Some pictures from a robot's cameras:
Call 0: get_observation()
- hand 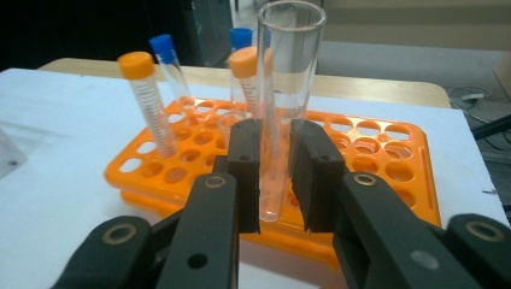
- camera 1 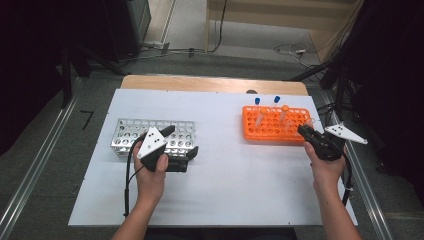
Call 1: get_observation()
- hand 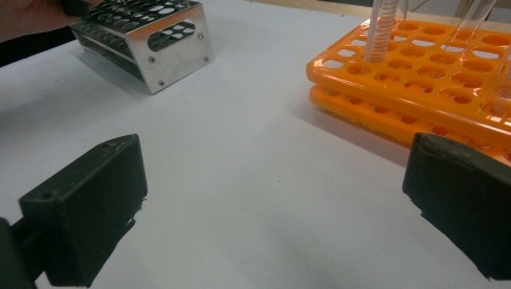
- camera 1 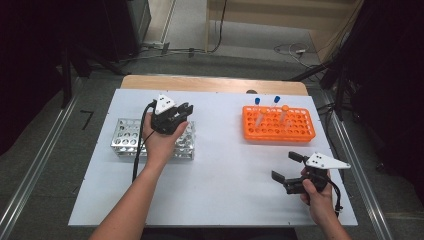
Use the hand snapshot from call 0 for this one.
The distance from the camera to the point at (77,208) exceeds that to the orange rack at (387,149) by 4 cm.
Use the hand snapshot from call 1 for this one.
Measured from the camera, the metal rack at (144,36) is 28 cm away.
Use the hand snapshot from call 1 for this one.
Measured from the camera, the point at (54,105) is 33 cm away.
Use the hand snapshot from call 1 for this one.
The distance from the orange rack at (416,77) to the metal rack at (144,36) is 26 cm.
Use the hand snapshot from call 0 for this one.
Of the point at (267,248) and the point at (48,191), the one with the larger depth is the point at (48,191).
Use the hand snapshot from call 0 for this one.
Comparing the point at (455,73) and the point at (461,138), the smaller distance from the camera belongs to the point at (461,138).
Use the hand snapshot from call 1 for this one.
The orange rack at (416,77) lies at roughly 19 cm from the camera.
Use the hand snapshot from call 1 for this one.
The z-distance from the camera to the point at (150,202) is 20 cm.
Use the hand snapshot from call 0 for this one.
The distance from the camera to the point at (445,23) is 122 cm.
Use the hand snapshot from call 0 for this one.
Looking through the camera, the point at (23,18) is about 98 cm away.
